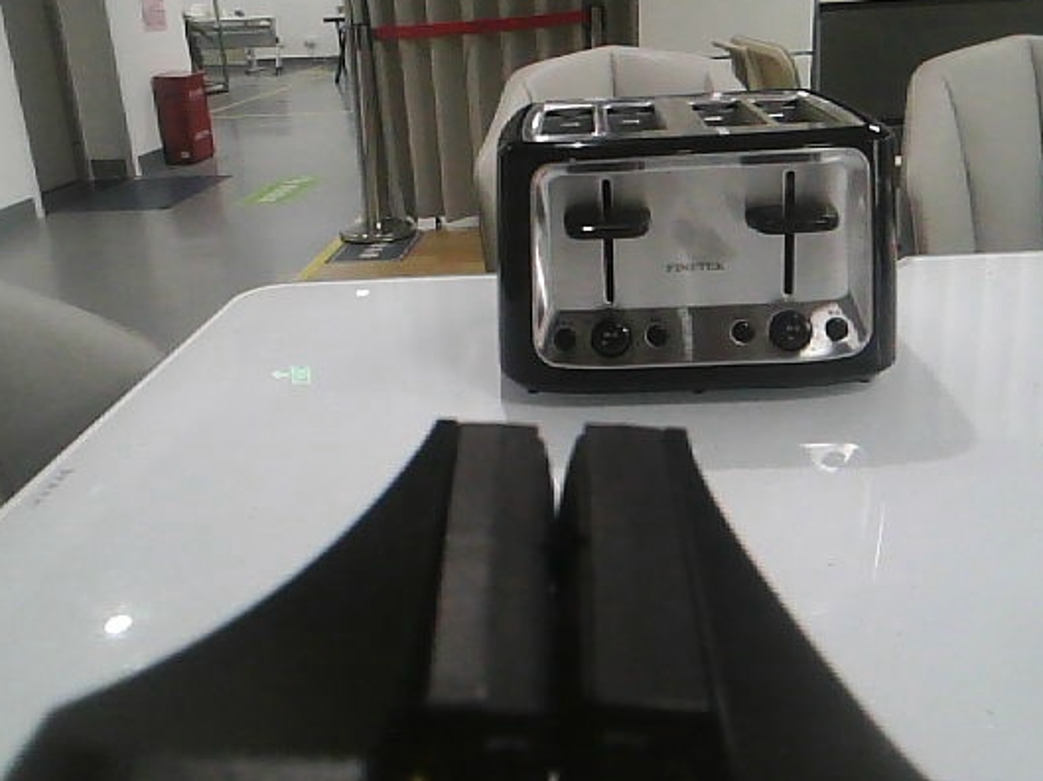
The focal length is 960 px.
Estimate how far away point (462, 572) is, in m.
0.09
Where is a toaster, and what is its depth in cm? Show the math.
Position in the image: (698, 239)
Opposite edges: (499, 245), (893, 237)
Size in pixels = sqrt((893 - 499)^2 + (245 - 237)^2) = 394 px
Actual size: about 25.3 cm
Distance = focal length * actual size / size in pixels = 960 * 25.3 / 394 = 61.6 cm
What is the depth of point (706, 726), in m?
0.07
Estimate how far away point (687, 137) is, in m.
0.61
